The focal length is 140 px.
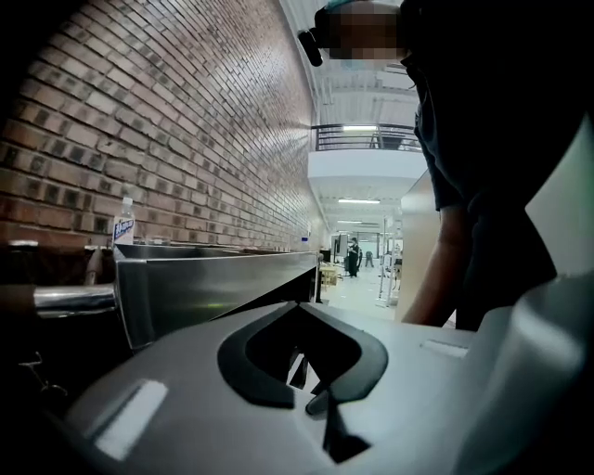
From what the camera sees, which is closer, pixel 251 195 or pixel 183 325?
pixel 183 325

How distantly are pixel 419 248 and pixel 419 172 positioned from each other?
2.030m

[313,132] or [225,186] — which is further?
[313,132]

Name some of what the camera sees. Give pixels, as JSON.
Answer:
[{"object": "bottle", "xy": [123, 222]}]

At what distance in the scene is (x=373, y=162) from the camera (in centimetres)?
233.5

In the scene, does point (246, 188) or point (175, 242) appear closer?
point (175, 242)

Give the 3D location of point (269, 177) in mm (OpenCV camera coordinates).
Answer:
(-252, -541, 1227)

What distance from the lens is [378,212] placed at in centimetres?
433.9

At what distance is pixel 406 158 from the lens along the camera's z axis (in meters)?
2.155

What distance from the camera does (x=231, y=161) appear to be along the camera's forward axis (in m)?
0.751

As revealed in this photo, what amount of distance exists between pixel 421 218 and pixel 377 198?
106.94 inches

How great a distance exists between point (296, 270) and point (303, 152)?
244.3 cm

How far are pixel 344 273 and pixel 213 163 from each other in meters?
5.275

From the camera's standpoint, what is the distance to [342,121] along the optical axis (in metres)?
3.611

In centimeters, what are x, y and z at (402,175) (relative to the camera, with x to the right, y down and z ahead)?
(200.5, -115.0, 217.8)

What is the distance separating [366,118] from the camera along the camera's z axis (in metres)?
3.391

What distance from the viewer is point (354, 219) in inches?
189.21

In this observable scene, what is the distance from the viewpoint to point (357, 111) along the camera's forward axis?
3265 millimetres
